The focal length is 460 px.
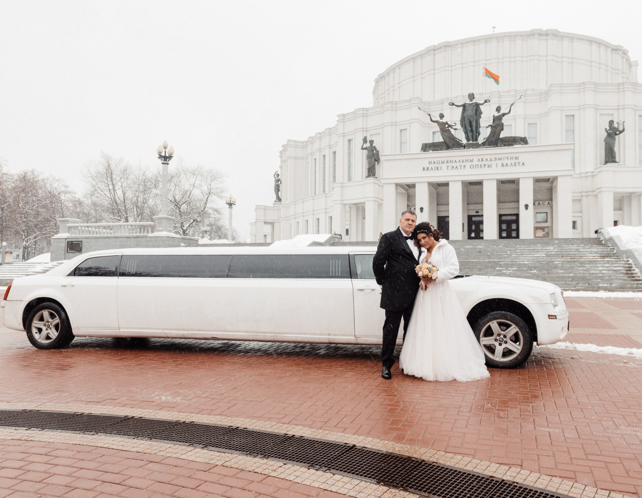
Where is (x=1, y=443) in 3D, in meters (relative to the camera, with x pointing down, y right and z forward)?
(1.51, -2.48, 3.55)

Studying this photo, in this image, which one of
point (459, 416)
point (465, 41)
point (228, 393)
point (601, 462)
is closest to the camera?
point (601, 462)

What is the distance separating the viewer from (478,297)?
5.88 metres

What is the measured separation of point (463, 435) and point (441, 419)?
36 centimetres

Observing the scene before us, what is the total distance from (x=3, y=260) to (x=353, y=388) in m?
45.2

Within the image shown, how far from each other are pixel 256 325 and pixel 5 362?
364 centimetres

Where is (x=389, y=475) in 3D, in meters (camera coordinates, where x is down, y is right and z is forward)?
(1.47, 0.45, 2.97)

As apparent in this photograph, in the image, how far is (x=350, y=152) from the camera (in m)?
51.9

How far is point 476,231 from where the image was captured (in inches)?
1610

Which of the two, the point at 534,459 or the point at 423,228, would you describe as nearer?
the point at 534,459

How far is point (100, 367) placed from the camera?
20.1 feet

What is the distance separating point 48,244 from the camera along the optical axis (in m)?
68.1

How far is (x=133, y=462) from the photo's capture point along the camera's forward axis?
3160 millimetres

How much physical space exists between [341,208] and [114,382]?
40086mm

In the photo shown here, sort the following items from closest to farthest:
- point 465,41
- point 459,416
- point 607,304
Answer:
point 459,416
point 607,304
point 465,41

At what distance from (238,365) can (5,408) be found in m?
2.64

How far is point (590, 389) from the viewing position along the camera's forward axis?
4.97m

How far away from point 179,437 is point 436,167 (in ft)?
110

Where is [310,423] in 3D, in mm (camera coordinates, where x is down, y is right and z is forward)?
(1519, -95, 3982)

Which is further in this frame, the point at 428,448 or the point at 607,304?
the point at 607,304

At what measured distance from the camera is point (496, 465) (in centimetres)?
311

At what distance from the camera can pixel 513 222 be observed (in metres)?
40.7

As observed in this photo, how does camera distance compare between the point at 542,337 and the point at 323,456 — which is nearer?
the point at 323,456
